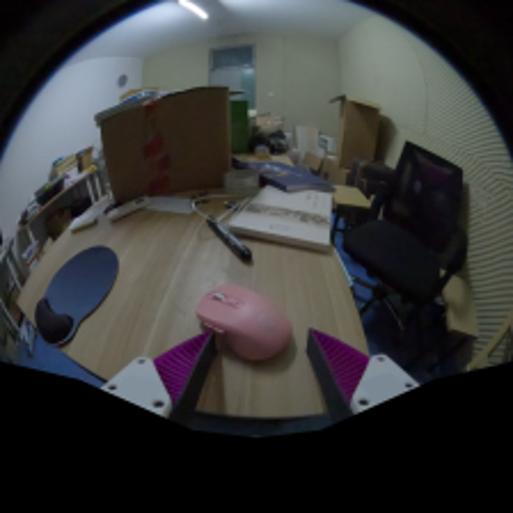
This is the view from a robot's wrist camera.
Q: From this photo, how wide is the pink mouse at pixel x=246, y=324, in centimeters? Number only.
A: 5.7
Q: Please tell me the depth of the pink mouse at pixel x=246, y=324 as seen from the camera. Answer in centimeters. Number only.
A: 16.9
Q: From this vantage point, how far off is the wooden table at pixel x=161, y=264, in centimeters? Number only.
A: 29.8
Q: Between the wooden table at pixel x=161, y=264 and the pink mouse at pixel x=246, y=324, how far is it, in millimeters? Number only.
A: 199
